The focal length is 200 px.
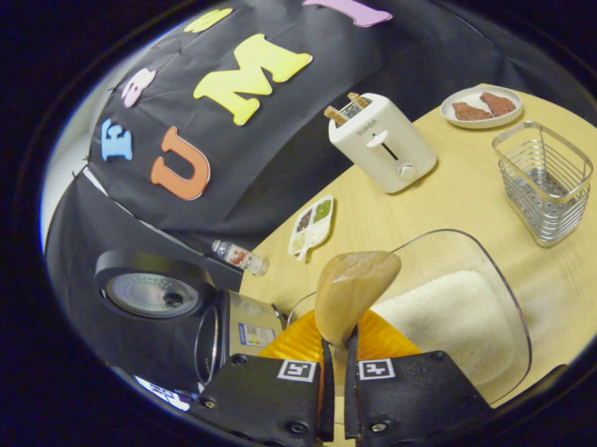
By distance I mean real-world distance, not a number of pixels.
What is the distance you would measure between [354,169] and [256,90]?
0.454 metres

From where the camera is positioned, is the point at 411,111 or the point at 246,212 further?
the point at 246,212

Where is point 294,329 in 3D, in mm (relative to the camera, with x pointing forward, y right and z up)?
(105, -5, -71)

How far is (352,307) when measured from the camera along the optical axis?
0.081 meters

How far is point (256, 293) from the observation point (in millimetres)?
606

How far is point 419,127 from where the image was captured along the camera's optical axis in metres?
0.381

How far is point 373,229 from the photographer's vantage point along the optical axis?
13.53 inches

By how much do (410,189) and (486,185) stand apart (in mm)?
146

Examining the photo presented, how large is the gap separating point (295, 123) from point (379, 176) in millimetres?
414

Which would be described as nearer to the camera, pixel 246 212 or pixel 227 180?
pixel 227 180

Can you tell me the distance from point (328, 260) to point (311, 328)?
30.4 cm

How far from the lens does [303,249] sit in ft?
1.595

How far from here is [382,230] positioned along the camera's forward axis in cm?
32.3

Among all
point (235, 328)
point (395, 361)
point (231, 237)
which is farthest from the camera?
point (231, 237)

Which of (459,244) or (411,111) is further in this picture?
(411,111)

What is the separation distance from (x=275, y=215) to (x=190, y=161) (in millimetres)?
447

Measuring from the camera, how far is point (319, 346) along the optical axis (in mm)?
85

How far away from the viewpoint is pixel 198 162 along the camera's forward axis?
68.9 cm

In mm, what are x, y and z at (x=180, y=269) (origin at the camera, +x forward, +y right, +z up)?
(274, -196, -81)

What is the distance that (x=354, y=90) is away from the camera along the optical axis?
464mm

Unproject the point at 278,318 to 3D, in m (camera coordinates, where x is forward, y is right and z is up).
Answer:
(0.326, -0.043, -0.193)

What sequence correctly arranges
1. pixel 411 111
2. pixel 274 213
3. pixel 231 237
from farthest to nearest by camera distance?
1. pixel 231 237
2. pixel 274 213
3. pixel 411 111

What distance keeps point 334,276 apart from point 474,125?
401mm
